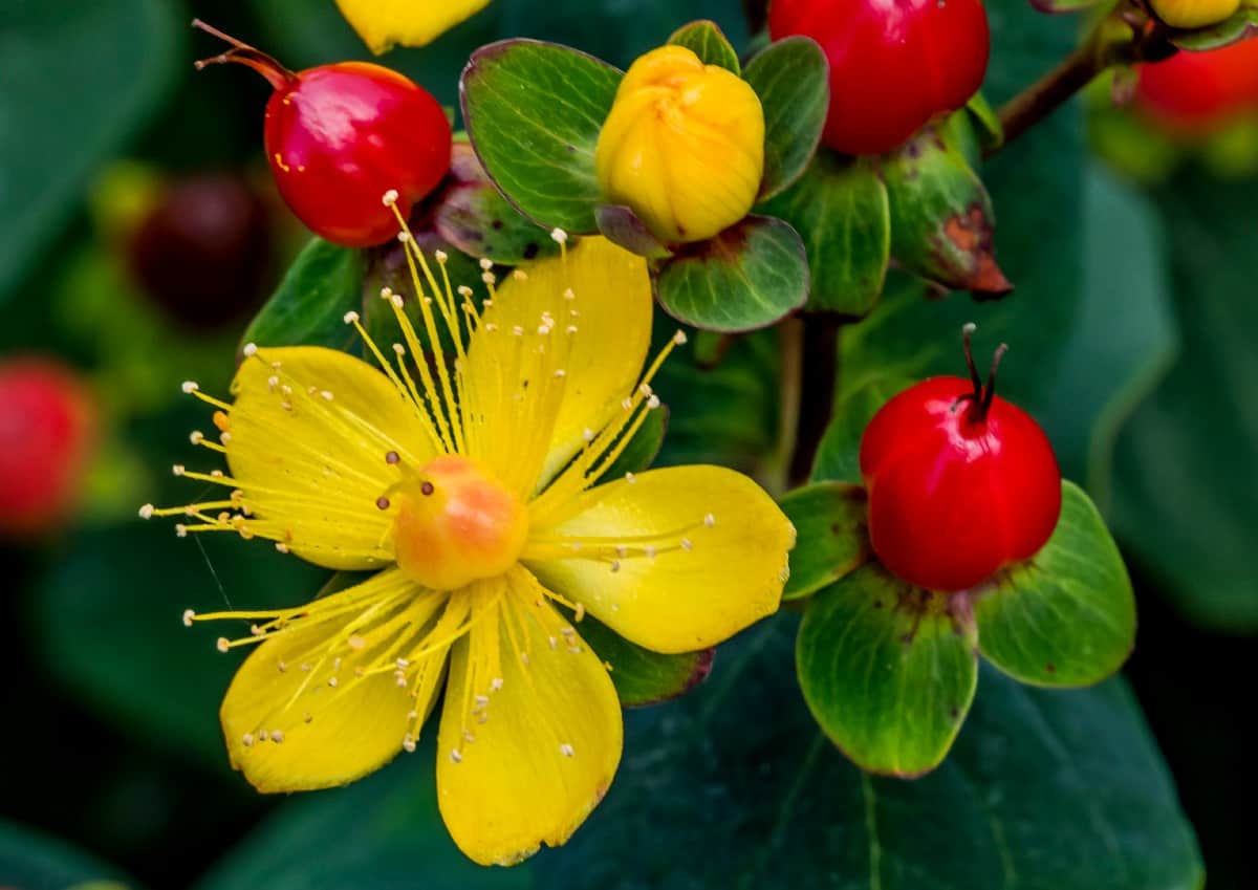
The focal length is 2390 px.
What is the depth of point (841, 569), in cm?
12.0
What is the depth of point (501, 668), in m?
0.123
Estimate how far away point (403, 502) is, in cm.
12.1
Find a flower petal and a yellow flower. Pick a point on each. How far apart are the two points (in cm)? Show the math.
Flower petal: pixel (524, 731), depth: about 11.9 cm
Yellow flower: pixel (473, 547), depth: about 12.1 cm
Difference in the image plane: about 0.9 cm
Depth difference = 12.1 - 11.9 = 0.2 cm
Distance = sqrt(difference in the image plane^2 + depth difference^2) = sqrt(0.9^2 + 0.2^2) = 0.9 cm
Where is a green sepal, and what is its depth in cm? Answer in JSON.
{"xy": [888, 671], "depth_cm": 12.0}
